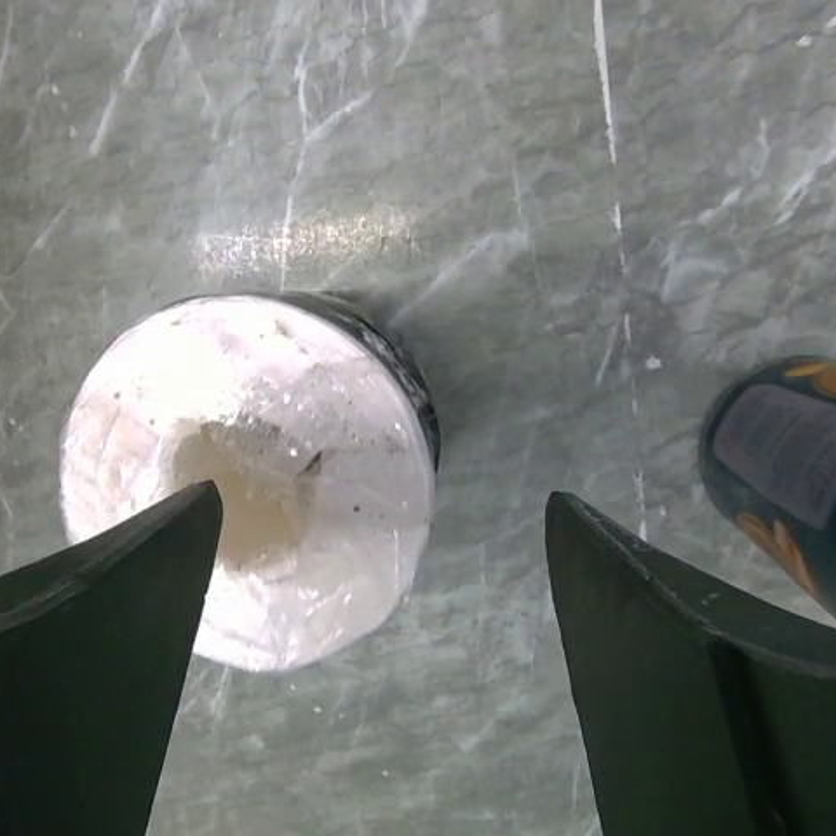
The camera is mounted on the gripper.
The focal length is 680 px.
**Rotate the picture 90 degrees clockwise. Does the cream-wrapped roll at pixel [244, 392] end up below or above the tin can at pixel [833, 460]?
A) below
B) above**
B

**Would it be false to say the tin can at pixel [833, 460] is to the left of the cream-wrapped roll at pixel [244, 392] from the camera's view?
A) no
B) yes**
B

